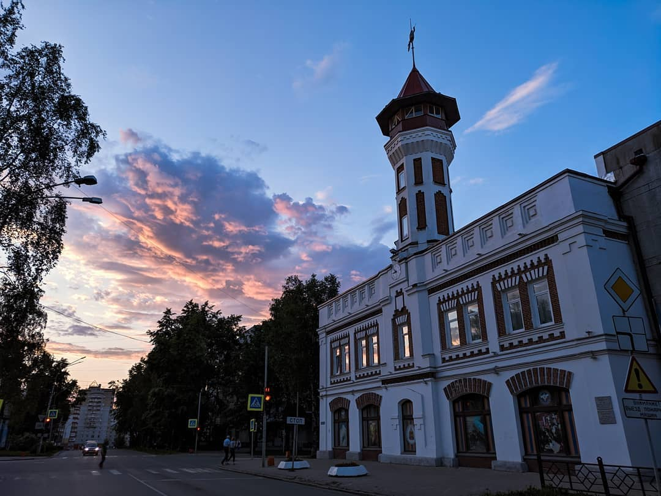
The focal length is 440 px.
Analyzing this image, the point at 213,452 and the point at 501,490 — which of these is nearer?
the point at 501,490

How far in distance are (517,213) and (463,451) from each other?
10976 mm

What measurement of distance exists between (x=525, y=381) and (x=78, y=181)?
18.0 metres

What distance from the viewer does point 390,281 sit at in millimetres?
26844

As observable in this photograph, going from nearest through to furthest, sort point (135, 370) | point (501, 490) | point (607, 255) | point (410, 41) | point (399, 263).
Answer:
1. point (501, 490)
2. point (607, 255)
3. point (399, 263)
4. point (410, 41)
5. point (135, 370)

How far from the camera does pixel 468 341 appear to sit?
2078 centimetres

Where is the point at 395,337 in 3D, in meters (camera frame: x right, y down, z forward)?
(3.78, 5.22, 25.78)

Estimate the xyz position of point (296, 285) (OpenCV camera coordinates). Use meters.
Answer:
(-3.18, 3.52, 41.19)

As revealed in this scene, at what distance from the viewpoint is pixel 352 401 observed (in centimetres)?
2897

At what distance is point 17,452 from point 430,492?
55.1m

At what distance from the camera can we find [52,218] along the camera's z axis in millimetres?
16344

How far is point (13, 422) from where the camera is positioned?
2324 inches

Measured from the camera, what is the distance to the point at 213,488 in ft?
48.9

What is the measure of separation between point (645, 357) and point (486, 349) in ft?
19.1

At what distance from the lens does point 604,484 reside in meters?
10.0

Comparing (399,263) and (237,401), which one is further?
(237,401)

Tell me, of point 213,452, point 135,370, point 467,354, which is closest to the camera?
point 467,354

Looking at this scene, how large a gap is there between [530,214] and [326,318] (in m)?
19.5

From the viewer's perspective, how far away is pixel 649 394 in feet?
49.1

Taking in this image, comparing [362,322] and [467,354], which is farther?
[362,322]

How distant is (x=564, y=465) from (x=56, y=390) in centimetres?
8829

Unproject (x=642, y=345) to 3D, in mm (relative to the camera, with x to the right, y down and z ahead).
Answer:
(9386, 2933, 13219)

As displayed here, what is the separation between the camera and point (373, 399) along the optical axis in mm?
26625
